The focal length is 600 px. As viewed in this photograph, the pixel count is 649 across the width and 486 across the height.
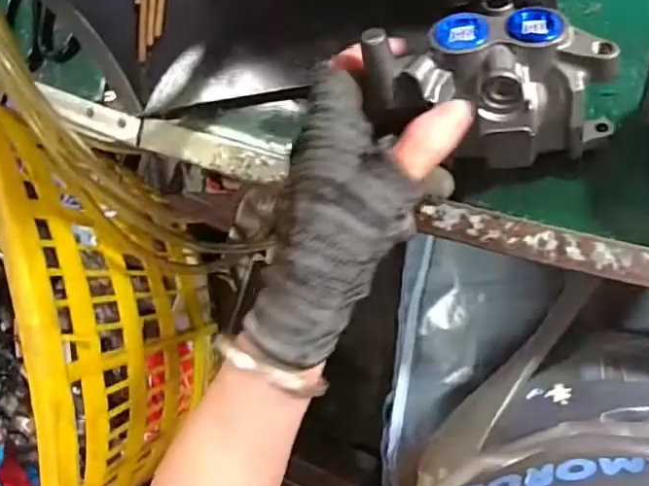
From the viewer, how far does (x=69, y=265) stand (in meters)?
0.390

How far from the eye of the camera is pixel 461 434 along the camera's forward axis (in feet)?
1.220

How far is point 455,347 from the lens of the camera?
455mm

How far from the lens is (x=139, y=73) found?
341mm

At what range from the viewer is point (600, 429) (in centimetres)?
29.6

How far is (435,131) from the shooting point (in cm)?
23.5

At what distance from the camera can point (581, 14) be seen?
272 millimetres

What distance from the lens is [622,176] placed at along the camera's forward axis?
27.0cm

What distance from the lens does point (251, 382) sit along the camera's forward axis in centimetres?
27.1
